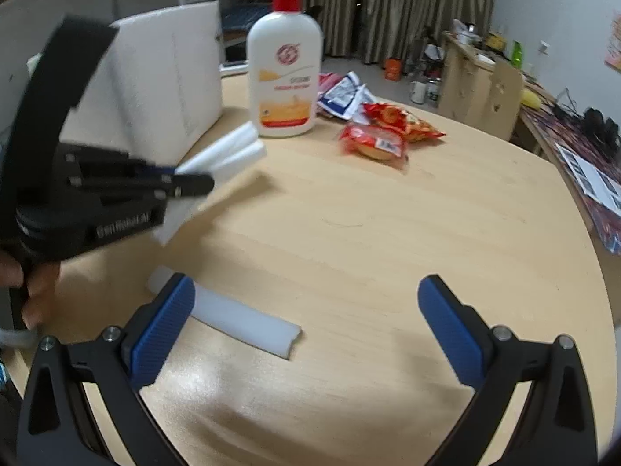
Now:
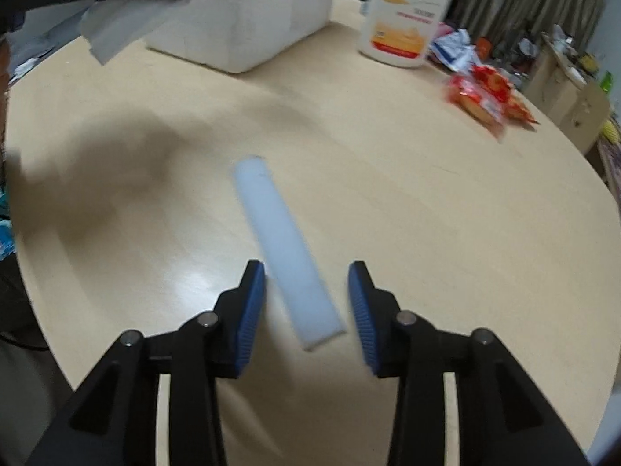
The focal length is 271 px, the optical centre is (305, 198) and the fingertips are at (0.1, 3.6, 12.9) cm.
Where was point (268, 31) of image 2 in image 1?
[166, 146]
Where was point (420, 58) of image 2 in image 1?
[310, 121]
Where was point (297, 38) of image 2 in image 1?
[195, 139]
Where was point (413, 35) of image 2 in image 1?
[296, 103]
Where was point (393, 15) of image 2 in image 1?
[272, 91]
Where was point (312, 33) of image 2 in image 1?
[209, 128]
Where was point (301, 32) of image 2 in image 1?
[197, 133]
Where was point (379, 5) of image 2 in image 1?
[257, 87]
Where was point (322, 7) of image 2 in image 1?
[212, 101]
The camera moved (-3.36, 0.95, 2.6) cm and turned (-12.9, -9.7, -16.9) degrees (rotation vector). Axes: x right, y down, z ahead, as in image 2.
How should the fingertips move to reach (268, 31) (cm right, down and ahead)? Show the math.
Same point in image 1: (166, 146)
Lens distortion: too large to triangulate
Depth: about 18.6 cm
Right of the camera: about -3.0 cm
Down from the camera: about -13.3 cm
Offset = (right, down, depth) - fingertips = (-3.0, -13.3, 18.6) - (0.1, 3.6, 12.9) = (-3.1, -16.9, 5.7) cm
Between the fingers? no
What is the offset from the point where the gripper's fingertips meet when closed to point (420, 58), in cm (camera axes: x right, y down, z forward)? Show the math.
Same point in image 1: (310, 121)
Lens distortion: too large to triangulate
Depth: about 23.4 cm
Right of the camera: about 11.8 cm
Down from the camera: about -14.4 cm
Offset = (right, down, depth) - fingertips = (11.8, -14.4, 23.4) - (0.1, 3.6, 12.9) = (11.7, -18.0, 10.5) cm
Between the fingers? no
